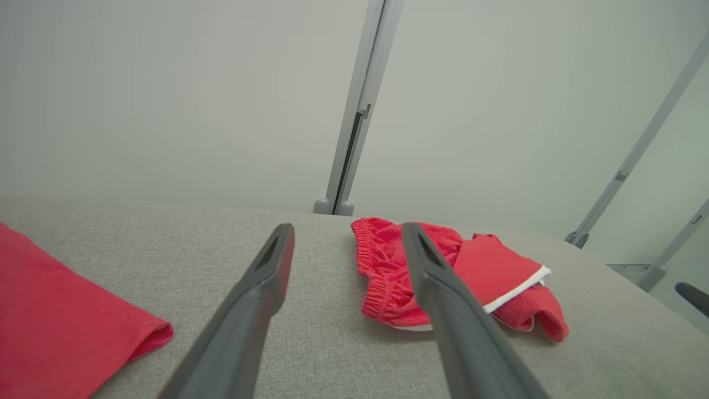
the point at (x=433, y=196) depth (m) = 0.82
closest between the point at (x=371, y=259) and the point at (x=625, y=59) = point at (x=371, y=259)
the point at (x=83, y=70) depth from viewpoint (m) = 0.48
